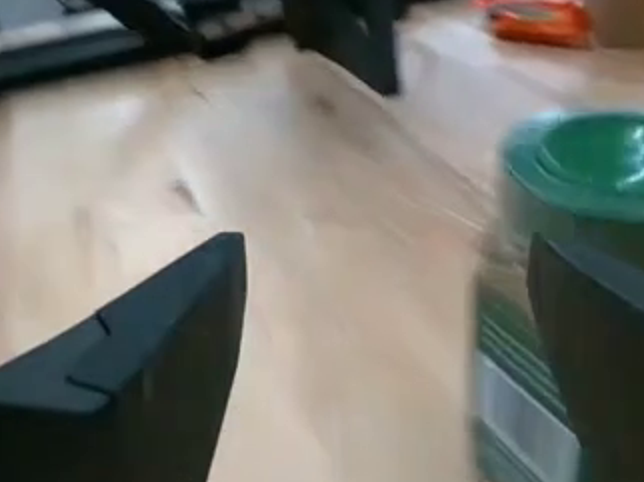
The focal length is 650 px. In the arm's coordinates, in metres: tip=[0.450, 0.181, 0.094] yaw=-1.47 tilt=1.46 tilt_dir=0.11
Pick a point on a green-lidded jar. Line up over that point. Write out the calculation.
Green-lidded jar: at (623, 181)
Where the gripper would land: below the picture
Error right in the picture ≈ 0.050 m
Error up in the picture ≈ 0.029 m
Picture right, in the arm's axes = (cos(yaw), sin(yaw)) = (cos(-1.47), sin(-1.47)) = (0.101, -0.995)
Picture up, in the arm's axes = (-sin(yaw), cos(yaw)) = (0.995, 0.101)
Move = error right × picture right + error up × picture up = 0.050 × (0.101, -0.995) + 0.029 × (0.995, 0.101) = (0.034, -0.047) m
New position = tip + move = (0.450, 0.181) + (0.034, -0.047) = (0.484, 0.134) m
Length of the move = √(0.034² + (-0.047)²) = 0.058 m
Lined up already (within 0.02 m)? 0.058 ≥ 0.02, so no
